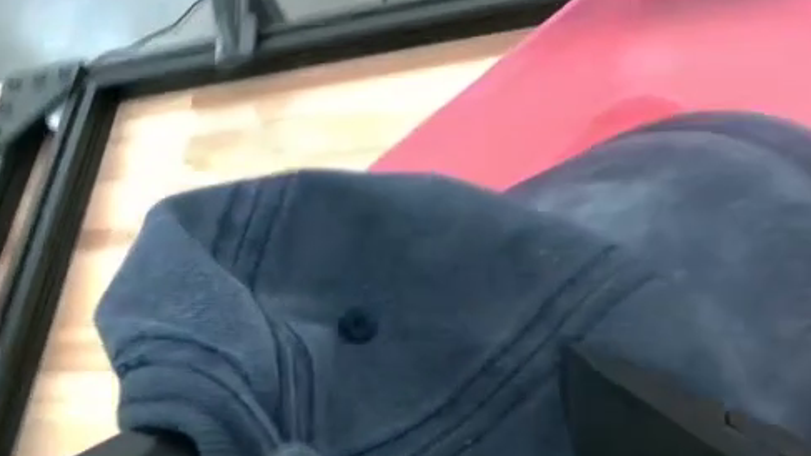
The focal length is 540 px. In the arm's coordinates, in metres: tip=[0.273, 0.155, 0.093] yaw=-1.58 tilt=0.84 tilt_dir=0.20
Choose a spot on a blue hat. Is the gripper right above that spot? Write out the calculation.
Blue hat: pixel (478, 355)
Going straight down, the gripper lands at: (432, 370)
Error right in the picture ≈ 0.010 m
Error up in the picture ≈ 0.002 m
Picture right, in the arm's axes = (cos(yaw), sin(yaw)) = (cos(-1.58), sin(-1.58)) = (-0.009, -1.000)
Picture up, in the arm's axes = (-sin(yaw), cos(yaw)) = (1.000, -0.009)
Move = error right * picture right + error up * picture up = 0.010 * (-0.009, -1.000) + 0.002 * (1.000, -0.009) = (0.002, -0.010) m
Goal = tip + move = (0.273, 0.155) + (0.002, -0.010) = (0.275, 0.145) m
Distance to move = sqrt(0.002^2 + (-0.010)^2) = 0.010 m
Lined up (within 0.02 m)? 0.010 < 0.02, so yes
